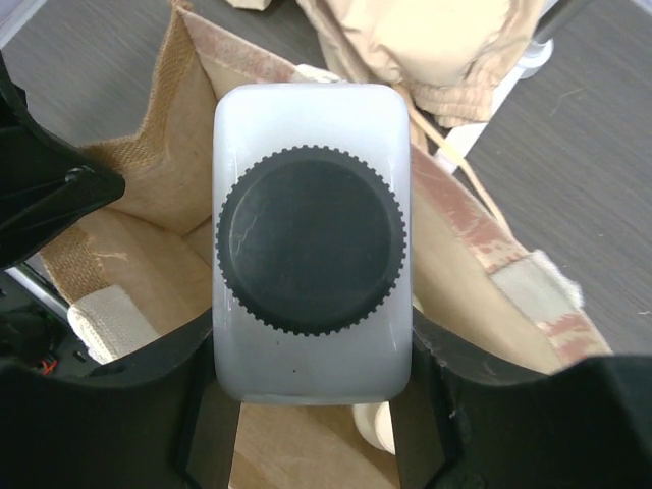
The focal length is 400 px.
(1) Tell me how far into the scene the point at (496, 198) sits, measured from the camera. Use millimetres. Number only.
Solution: 465
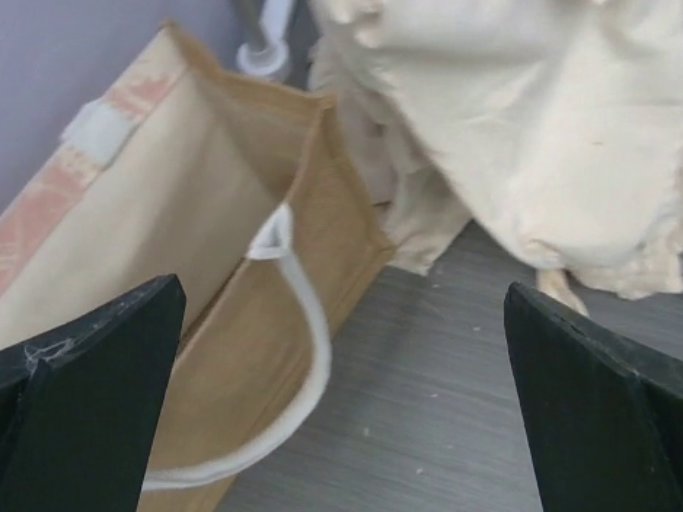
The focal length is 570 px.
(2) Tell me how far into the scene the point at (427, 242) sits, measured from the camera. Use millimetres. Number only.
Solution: 555
